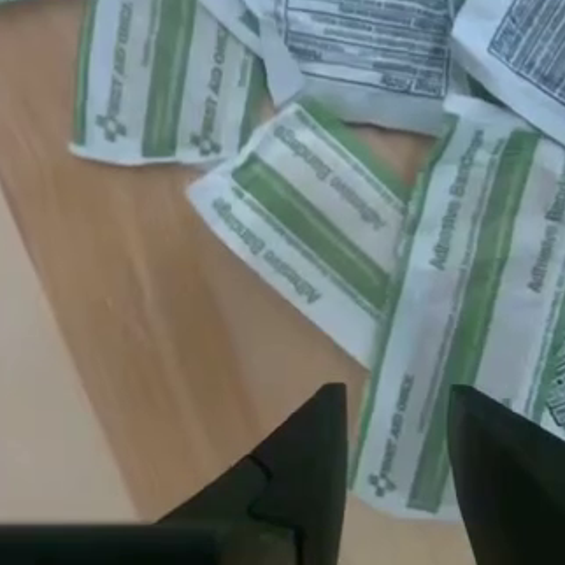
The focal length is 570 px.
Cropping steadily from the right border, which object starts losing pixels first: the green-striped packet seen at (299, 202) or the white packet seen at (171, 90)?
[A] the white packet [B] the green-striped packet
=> [B] the green-striped packet
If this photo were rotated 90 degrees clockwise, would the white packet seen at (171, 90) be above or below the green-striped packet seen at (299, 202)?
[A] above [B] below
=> [A] above
